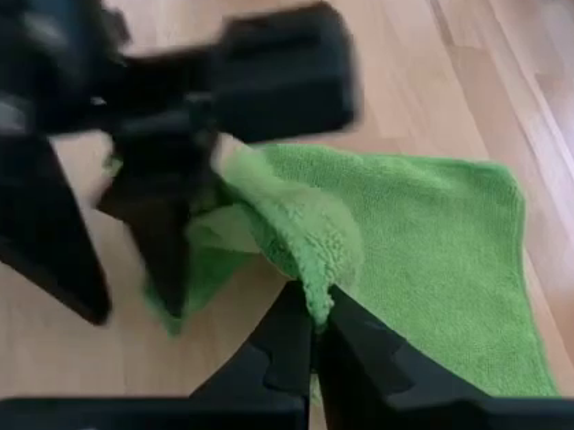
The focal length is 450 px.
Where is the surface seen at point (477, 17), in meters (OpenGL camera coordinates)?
(0.172, 0.178, -0.409)

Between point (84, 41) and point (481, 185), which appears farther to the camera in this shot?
point (481, 185)

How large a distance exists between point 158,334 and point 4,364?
6.7cm

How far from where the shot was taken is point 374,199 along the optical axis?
278mm

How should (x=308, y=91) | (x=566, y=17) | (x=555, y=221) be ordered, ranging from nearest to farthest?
(x=308, y=91)
(x=555, y=221)
(x=566, y=17)

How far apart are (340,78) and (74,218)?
4.89 inches

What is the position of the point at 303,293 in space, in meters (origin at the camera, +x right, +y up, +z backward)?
(0.003, -0.017, -0.093)

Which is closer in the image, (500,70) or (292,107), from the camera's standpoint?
(292,107)

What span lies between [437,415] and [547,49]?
485 mm

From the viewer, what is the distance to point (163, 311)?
223mm

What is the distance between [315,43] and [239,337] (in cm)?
17.2

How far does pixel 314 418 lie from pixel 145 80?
188 millimetres

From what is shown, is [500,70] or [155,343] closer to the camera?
[155,343]

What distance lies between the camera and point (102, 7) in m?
0.12

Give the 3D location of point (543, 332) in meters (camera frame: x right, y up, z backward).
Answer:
(0.175, -0.080, -0.304)

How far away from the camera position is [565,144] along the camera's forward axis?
38.8cm

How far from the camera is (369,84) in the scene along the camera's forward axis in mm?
331

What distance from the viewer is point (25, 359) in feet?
0.64

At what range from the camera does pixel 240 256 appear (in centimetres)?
23.9

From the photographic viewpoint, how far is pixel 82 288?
168 mm

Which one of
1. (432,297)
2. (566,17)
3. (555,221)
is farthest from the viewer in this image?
(566,17)

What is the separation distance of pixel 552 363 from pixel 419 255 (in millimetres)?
125

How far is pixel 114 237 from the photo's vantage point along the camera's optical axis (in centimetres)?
22.8
